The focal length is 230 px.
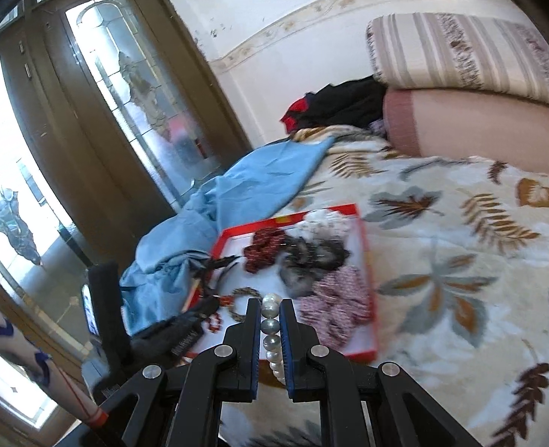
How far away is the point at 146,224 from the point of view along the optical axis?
97.1 centimetres

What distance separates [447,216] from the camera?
1.001 feet

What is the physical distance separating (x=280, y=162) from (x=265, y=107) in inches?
25.68

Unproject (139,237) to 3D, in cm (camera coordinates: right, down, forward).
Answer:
(-63.0, 5.2, 94.9)

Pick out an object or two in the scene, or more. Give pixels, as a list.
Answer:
- pearl strand [271,332]

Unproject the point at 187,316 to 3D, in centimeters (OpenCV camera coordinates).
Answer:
(-9.2, 9.8, 21.9)

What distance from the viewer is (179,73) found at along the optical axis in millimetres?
965

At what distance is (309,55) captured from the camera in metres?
0.811

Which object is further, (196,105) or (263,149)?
(196,105)

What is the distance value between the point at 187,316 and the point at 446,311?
0.973 ft

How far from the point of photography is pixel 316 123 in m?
0.798

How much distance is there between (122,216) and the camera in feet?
2.894

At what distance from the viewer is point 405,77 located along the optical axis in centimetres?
43.2

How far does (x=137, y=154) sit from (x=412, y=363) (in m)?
1.155

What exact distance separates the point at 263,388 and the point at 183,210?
23.84 inches

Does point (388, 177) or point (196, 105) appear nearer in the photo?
point (388, 177)

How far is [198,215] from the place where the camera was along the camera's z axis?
1.787ft
